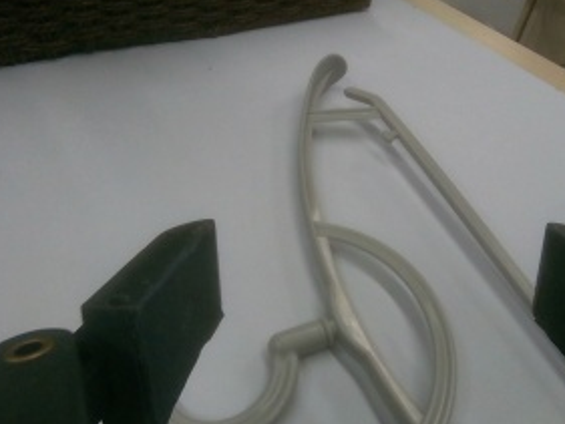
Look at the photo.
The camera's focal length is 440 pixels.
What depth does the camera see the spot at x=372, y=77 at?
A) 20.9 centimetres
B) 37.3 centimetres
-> B
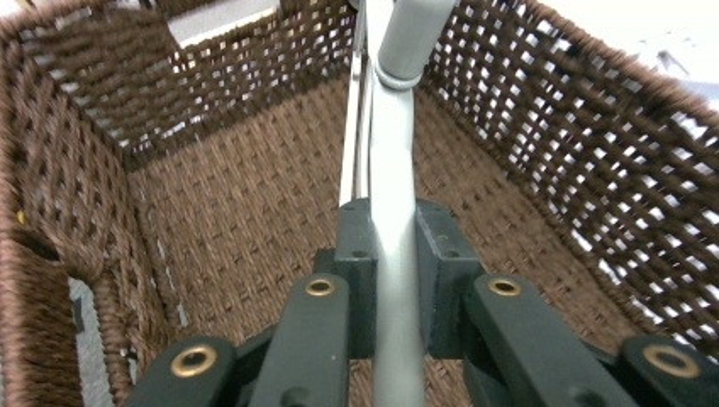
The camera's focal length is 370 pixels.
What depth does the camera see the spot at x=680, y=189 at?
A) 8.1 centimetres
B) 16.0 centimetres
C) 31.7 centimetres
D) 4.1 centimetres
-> B
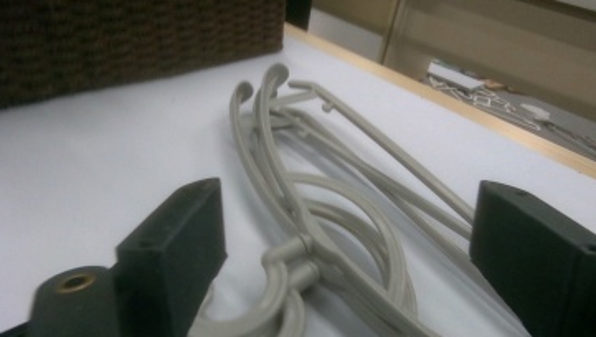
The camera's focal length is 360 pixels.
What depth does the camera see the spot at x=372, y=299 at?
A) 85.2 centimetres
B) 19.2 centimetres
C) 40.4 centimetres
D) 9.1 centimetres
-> B
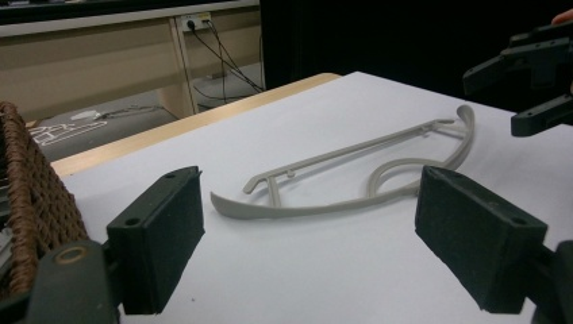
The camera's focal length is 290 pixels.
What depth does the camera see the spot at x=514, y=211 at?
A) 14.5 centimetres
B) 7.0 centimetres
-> B
